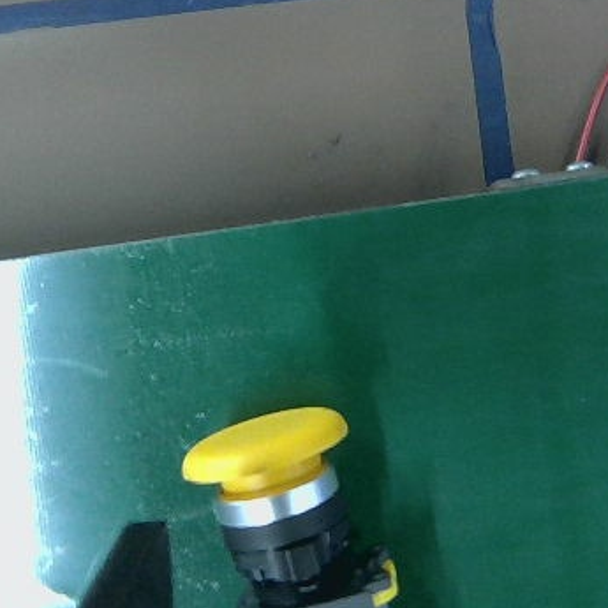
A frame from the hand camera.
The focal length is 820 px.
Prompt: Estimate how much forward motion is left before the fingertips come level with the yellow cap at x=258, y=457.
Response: 32 mm

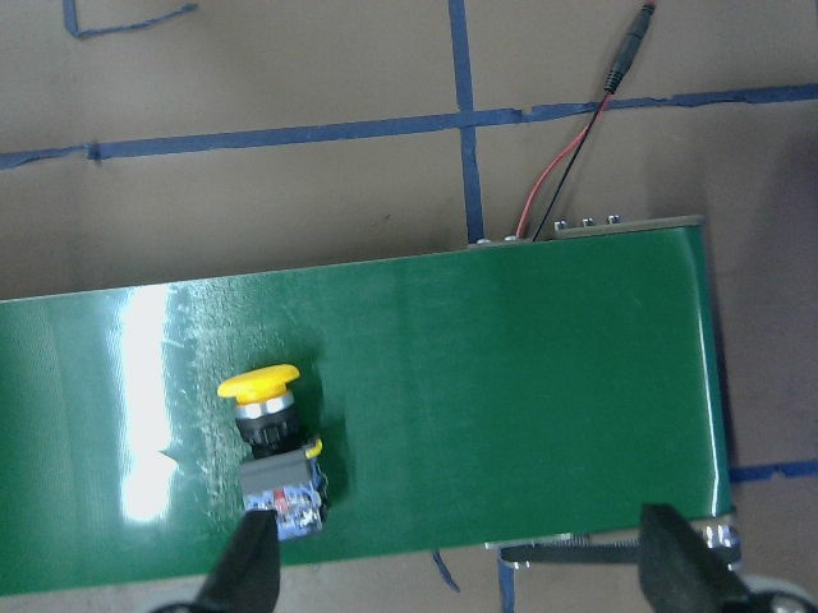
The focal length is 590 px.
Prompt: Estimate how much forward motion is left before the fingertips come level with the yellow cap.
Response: 131 mm

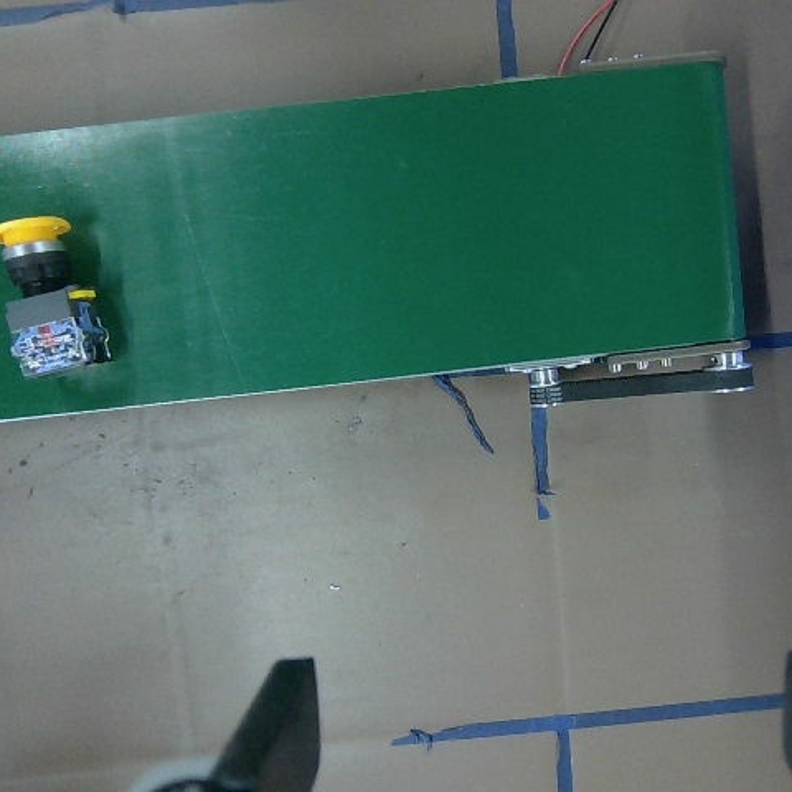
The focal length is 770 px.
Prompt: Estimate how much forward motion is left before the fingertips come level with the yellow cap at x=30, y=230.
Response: 250 mm

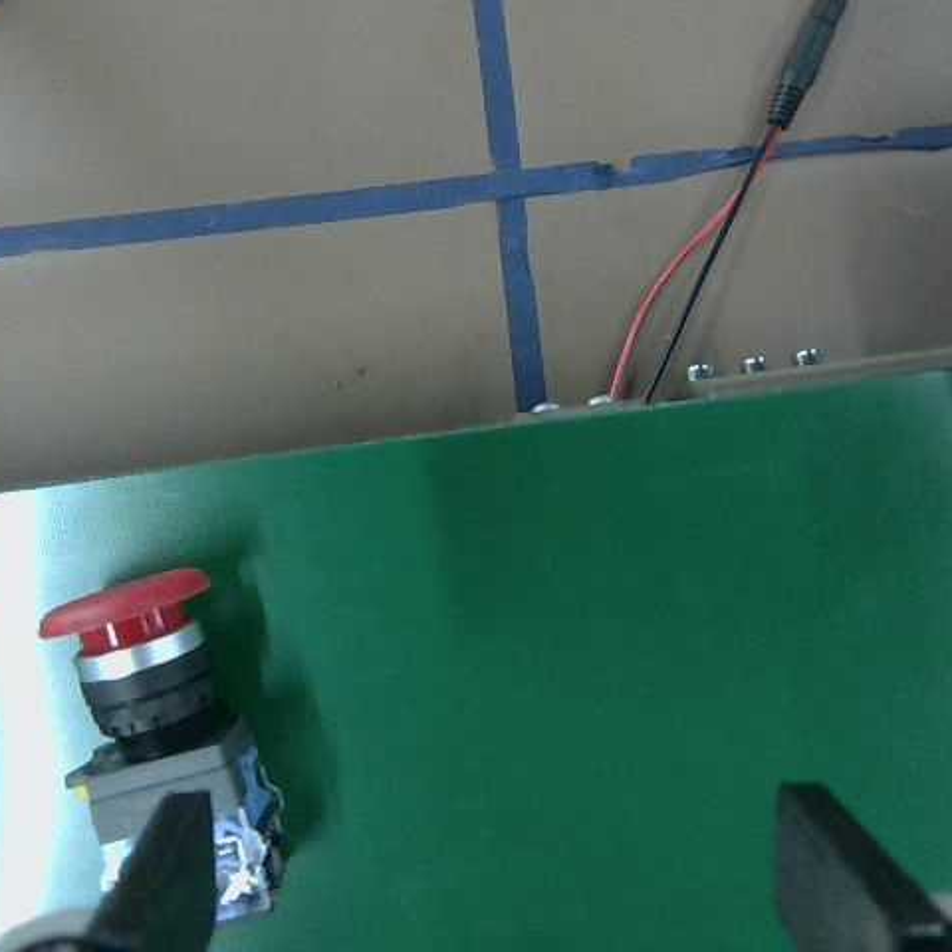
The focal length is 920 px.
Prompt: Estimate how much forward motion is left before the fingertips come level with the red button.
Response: 60 mm

